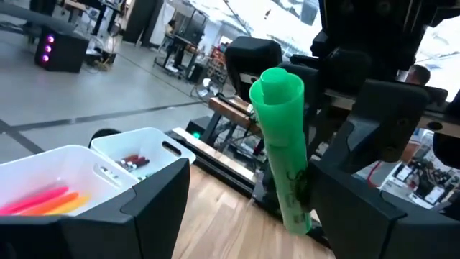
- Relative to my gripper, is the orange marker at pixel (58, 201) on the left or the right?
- Left
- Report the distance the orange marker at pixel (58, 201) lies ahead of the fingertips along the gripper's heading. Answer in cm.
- 19.2 cm
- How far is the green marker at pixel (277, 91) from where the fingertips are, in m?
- 0.047 m
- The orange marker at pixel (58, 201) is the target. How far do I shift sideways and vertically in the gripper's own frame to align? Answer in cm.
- 27.1 cm to the left / 16.2 cm down
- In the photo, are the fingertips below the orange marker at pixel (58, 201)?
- No
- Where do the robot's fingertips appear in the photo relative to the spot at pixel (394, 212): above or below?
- Above
